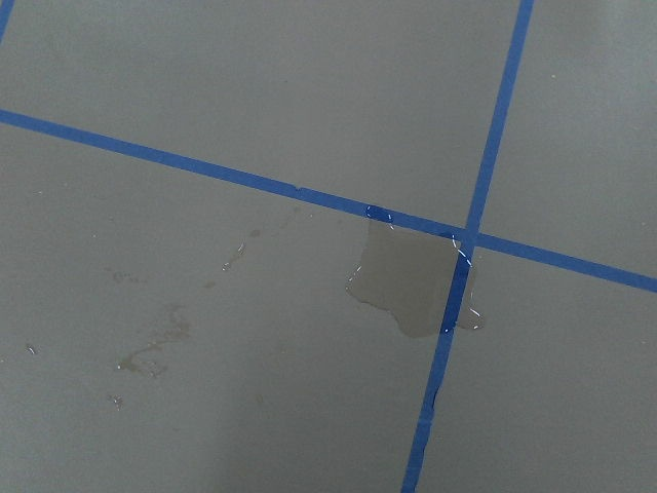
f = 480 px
3D dist the surface at (501, 22) to the puddle at (411, 289) (centimeters)	21.7
distance from camera to the puddle at (411, 289) (centimeters)	34.9
camera range to the surface at (86, 185) (centimeters)	36.3
measured depth of the surface at (501, 22) (centimeters)	36.5
